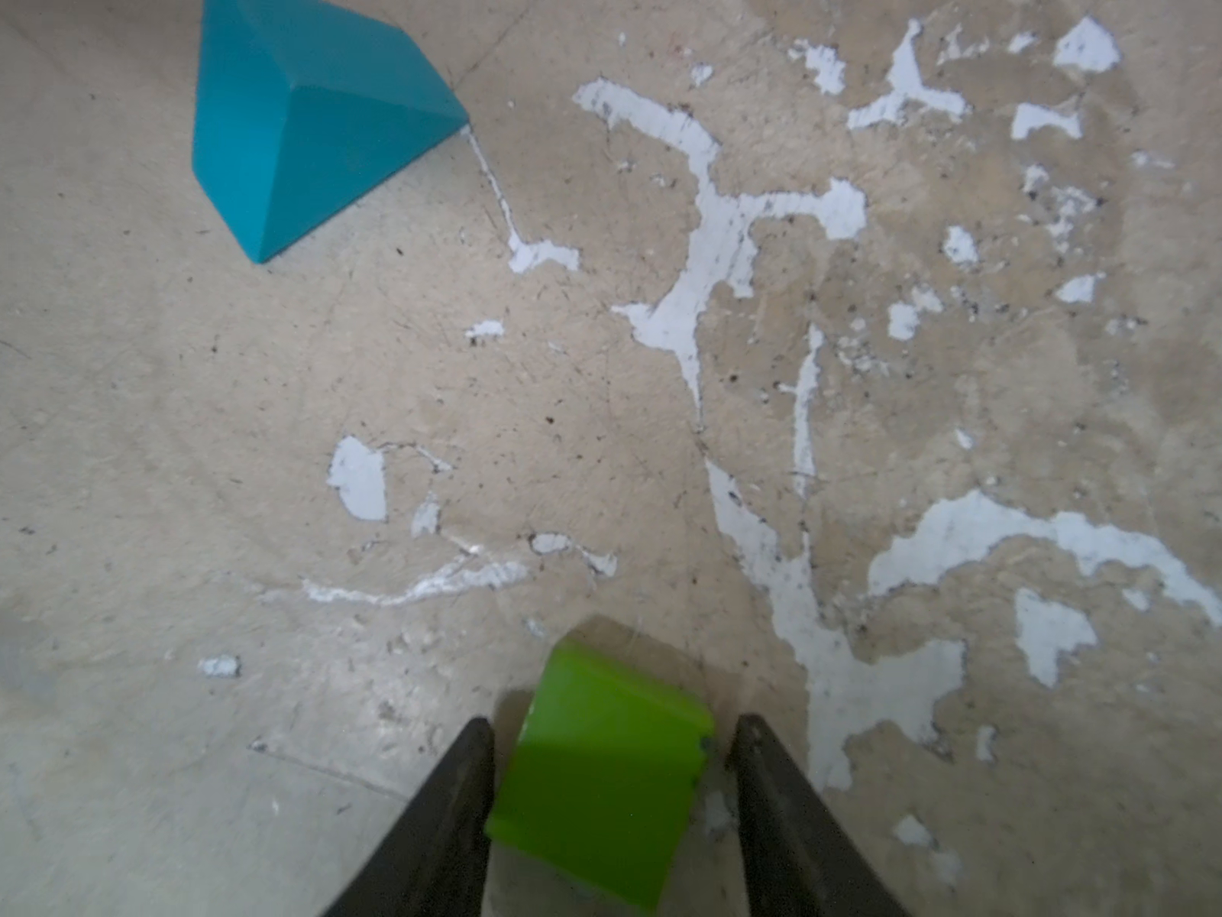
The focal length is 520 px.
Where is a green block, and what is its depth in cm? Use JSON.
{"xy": [593, 804], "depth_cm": 8.5}
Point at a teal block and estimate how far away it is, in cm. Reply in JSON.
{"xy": [328, 103], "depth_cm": 9.6}
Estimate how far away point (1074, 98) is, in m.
0.120
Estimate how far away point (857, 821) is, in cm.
9.7
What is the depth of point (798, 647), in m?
0.101
